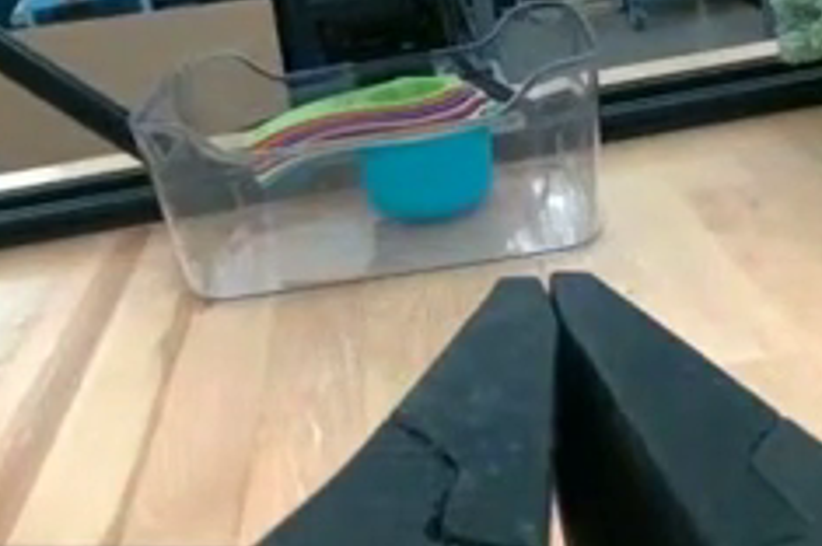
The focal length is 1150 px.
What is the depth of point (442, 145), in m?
0.564
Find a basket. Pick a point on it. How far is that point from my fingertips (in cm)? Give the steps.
Where the fingertips would meet: at (540, 323), depth ≈ 10.9 cm
Basket: at (390, 201), depth ≈ 57.7 cm
Forward = object depth - fingertip depth = 57.7 - 10.9 = 46.8 cm
Right of the fingertips ≈ -3.0 cm
Down from the fingertips ≈ 1.8 cm
Distance = √(forward² + right² + down²) = √(46.8² + (-3.0)² + 1.8²) = 46.9 cm
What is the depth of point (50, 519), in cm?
43.9
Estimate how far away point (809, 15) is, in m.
0.656
